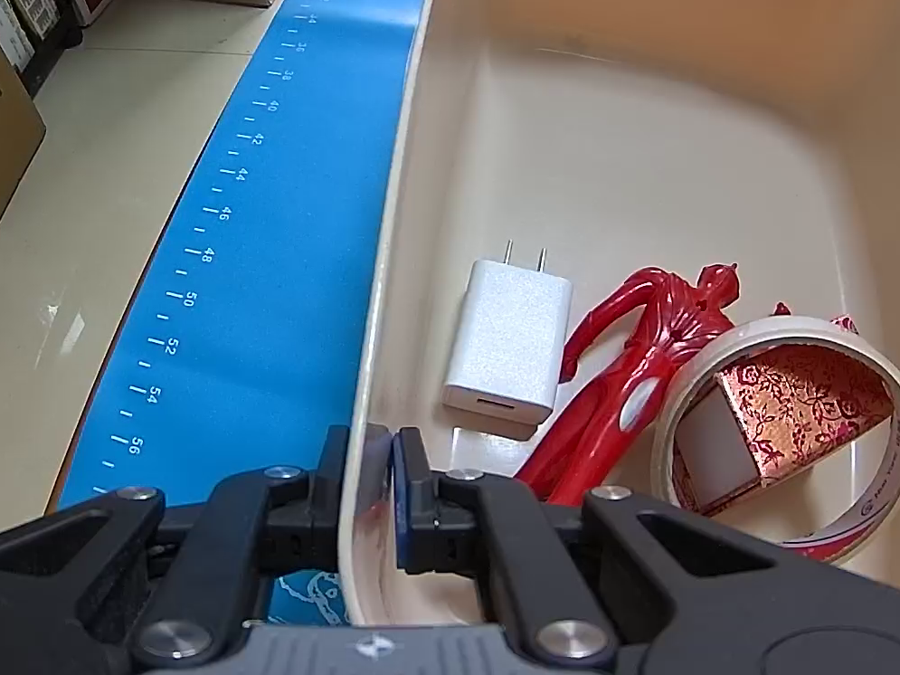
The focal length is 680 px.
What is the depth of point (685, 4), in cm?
26.6
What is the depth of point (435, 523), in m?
0.097
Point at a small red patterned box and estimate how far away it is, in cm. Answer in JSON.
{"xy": [784, 407], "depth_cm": 16.5}
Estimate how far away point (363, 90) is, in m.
0.295
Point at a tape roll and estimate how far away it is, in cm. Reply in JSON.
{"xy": [835, 542], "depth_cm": 16.0}
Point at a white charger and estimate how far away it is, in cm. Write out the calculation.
Position in the image: (503, 370)
Opposite edges: (493, 417), (527, 269)
Span in the image = sqrt((527 - 493)**2 + (417 - 269)**2) = 152 px
Real span ~ 5.0 cm
Depth = focal length * real span / span in the image = 680 * 5.0 / 152 = 22.4 cm
